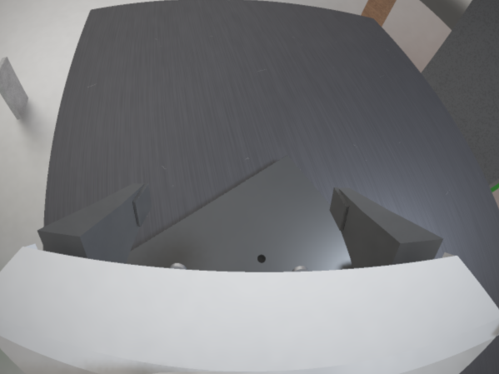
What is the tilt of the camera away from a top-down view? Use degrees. approximately 28 degrees
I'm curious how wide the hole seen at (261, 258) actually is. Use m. approximately 0.007 m
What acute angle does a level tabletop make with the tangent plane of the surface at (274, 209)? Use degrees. approximately 0 degrees
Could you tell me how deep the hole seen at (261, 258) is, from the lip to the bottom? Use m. approximately 0.009 m
